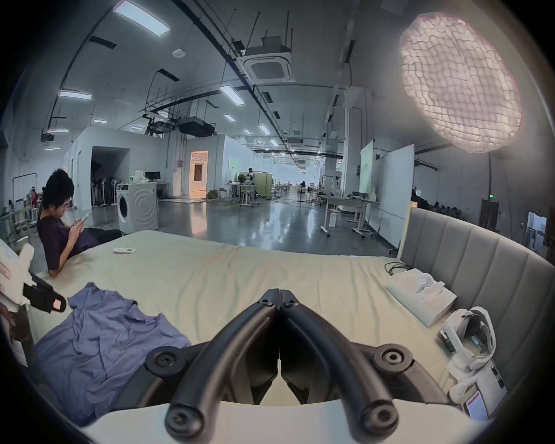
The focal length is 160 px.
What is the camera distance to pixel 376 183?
11.490 feet

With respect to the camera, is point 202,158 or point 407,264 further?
point 202,158

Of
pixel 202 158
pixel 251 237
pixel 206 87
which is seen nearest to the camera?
pixel 251 237

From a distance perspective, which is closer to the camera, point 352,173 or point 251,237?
point 251,237

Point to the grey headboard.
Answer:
(479, 271)

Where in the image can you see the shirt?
(105, 340)

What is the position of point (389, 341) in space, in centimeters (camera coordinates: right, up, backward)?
(32.8, -34.8, -32.2)

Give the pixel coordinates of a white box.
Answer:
[420,294]

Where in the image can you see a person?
(60,222)

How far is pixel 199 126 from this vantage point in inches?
221.50

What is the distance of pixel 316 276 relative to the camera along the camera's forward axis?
70.4cm

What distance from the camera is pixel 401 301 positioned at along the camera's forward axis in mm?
475

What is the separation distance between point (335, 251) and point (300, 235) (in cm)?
81.7

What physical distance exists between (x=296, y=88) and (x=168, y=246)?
680.7cm

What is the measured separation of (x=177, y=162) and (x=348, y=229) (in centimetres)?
746.2

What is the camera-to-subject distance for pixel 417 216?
0.731 m

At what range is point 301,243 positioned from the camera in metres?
2.597

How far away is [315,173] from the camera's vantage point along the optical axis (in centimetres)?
682.8

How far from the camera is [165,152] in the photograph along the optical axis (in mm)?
6051

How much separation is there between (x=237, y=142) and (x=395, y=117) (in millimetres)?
7079

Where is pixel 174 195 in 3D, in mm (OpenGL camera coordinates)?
(-4677, 1203, -6532)

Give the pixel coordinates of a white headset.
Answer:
(469, 340)
